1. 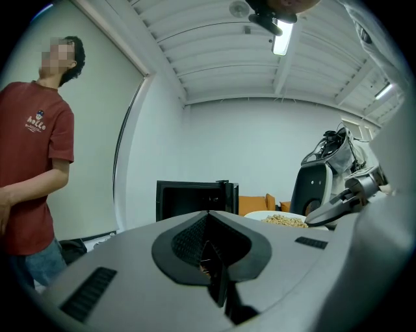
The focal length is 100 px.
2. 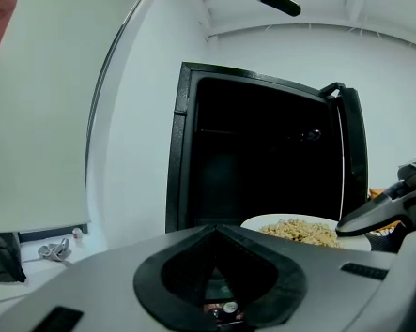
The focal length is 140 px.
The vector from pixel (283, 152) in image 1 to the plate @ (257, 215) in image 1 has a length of 175 centimeters.
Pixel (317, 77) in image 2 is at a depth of 108 centimeters.
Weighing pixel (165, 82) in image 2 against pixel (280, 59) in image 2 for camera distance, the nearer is pixel (165, 82) in image 2.
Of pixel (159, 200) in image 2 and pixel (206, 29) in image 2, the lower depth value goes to pixel (159, 200) in image 2.
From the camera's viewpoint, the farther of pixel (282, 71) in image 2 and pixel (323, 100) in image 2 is pixel (282, 71) in image 2.
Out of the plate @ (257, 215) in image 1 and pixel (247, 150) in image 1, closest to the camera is the plate @ (257, 215) in image 1.
